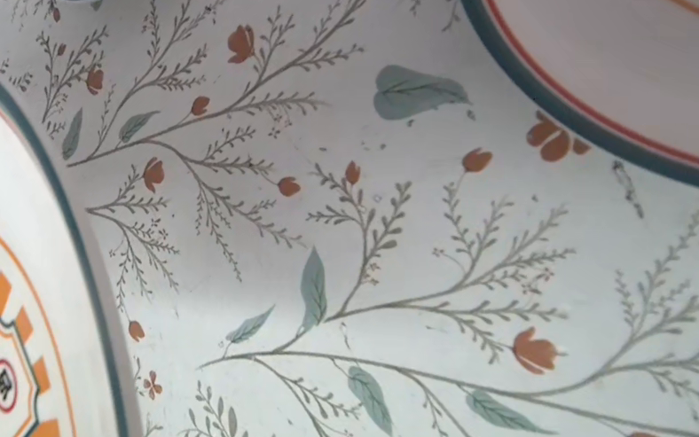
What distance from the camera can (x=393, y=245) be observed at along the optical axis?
8.83 inches

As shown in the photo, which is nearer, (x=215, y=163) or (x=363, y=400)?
(x=363, y=400)

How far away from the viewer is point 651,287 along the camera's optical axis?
19.2cm

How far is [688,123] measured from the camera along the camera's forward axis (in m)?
0.179

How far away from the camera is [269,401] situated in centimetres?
24.6

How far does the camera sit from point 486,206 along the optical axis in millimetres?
211

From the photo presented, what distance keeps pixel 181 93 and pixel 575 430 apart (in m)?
0.193

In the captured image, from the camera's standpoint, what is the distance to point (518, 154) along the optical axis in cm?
20.8

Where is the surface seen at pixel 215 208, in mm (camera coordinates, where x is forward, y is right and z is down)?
(263, -60, -4)

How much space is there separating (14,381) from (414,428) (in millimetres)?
138

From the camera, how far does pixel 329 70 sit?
238 mm

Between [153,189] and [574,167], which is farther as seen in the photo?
[153,189]

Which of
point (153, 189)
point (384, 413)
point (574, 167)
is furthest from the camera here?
point (153, 189)

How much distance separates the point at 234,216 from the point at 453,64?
0.335 feet

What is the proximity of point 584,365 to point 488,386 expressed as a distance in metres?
0.026

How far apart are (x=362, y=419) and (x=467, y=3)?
0.134 metres

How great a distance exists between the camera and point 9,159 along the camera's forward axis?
110 mm

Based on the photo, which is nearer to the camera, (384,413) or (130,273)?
(384,413)

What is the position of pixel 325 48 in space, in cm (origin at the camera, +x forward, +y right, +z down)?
(24.0, -1.1, -6.2)

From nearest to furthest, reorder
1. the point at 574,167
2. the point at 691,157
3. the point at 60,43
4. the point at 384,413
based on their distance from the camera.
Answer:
the point at 691,157 → the point at 574,167 → the point at 384,413 → the point at 60,43

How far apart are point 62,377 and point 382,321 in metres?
0.134

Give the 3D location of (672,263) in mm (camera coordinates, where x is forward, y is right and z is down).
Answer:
(190, 77, 10)

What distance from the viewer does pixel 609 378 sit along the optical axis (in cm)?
19.5
